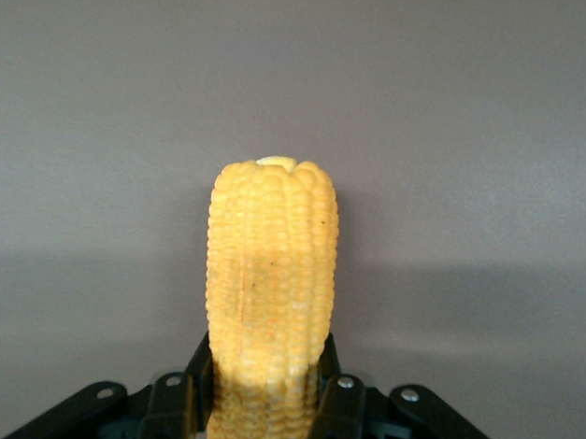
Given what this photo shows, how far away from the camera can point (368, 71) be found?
0.18 m

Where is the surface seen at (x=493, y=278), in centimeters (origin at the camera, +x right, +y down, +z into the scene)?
(9.6, 2.8, 17.1)

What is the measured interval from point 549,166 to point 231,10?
0.17m

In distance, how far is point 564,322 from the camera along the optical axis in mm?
170

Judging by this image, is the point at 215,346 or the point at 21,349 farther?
the point at 21,349

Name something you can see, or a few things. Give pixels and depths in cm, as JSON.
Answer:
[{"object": "corn", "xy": [271, 304], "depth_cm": 12.3}]

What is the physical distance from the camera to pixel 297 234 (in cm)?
12.4

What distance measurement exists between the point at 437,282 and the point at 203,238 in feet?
0.38

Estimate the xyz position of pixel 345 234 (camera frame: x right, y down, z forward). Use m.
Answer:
(0.025, 0.007, 0.174)

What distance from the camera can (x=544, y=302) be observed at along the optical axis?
17.0 centimetres

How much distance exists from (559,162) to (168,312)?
0.20 meters

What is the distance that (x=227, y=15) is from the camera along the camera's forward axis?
0.590 feet

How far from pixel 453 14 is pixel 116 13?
168 millimetres

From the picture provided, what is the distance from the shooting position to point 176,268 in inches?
6.97

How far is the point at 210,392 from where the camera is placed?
0.13 m

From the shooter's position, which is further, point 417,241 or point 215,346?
point 417,241

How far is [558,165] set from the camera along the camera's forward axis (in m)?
0.17

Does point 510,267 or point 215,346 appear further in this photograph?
point 510,267
